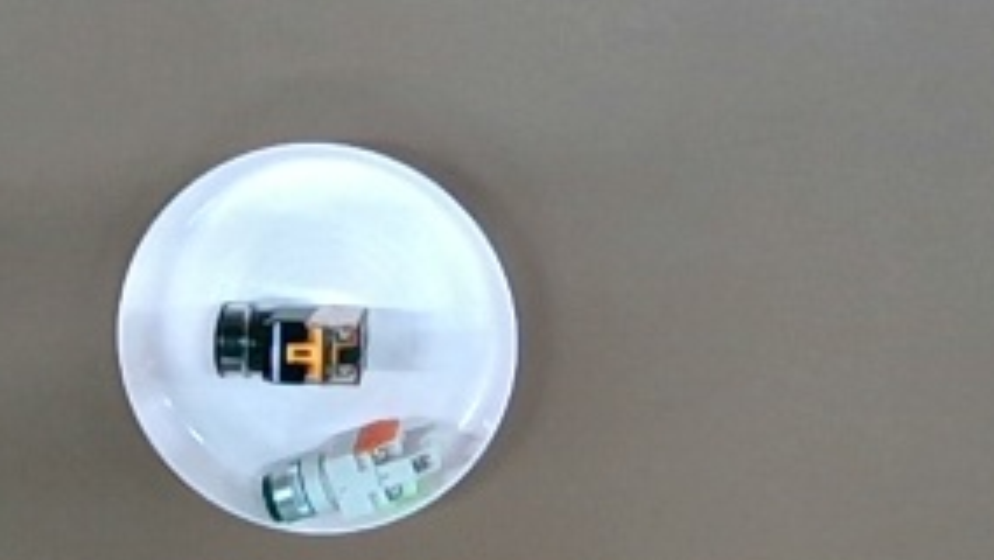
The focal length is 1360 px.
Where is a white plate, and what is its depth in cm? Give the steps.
Position in the image: (313, 218)
Edges: (175, 198), (458, 480)
Span in pixels = √((458 − 175)² + (480 − 198)²) = 400 px
Real span ≈ 18.4 cm
Depth = focal length × real span / span in pixels = 1360 × 18.4 / 400 = 62.6 cm
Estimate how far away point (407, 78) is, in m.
0.624
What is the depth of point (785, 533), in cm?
64.5
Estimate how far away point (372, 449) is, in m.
0.618
